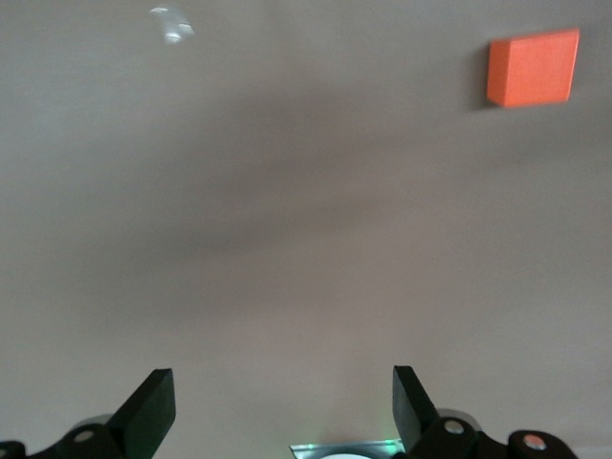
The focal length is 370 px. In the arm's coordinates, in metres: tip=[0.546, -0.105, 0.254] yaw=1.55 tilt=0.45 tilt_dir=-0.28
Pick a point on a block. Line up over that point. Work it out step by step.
Block: at (530, 66)
Where the gripper would land: (328, 170)
Error right in the picture ≈ 0.159 m
Error up in the picture ≈ 0.105 m
Picture right, in the arm's axes = (cos(yaw), sin(yaw)) = (cos(1.55), sin(1.55)) = (0.021, 1.000)
Picture up, in the arm's axes = (-sin(yaw), cos(yaw)) = (-1.000, 0.021)
Move = error right · picture right + error up · picture up = 0.159 · (0.021, 1.000) + 0.105 · (-1.000, 0.021) = (-0.102, 0.161) m
Target = tip + move = (0.546, -0.105) + (-0.102, 0.161) = (0.444, 0.056) m
Distance to move = √((-0.102)² + 0.161²) = 0.191 m
Lined up before moving (within 0.02 m)? 0.191 ≥ 0.02, so no
